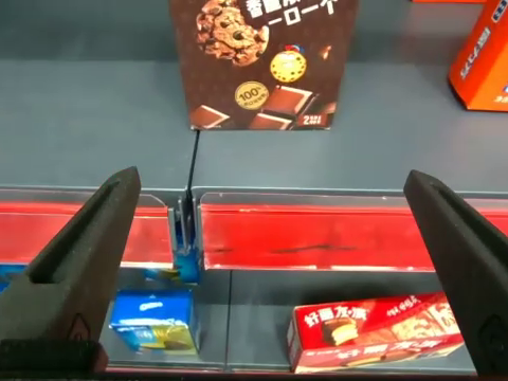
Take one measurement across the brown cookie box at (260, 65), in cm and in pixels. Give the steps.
True size ≈ 8.9 cm
Edges: (180, 65), (344, 65)
Apparent size = 344 − 180 = 164 px
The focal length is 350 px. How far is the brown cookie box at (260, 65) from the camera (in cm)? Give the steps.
Depth = focal length × true size / apparent size = 350 × 8.9 / 164 = 19.0 cm
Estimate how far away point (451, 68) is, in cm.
25.0
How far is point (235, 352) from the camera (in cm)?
52.0
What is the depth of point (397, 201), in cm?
18.7
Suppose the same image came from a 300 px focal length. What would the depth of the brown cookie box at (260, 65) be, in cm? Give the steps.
Depth = focal length × true size / apparent size = 300 × 8.9 / 164 = 16.3 cm
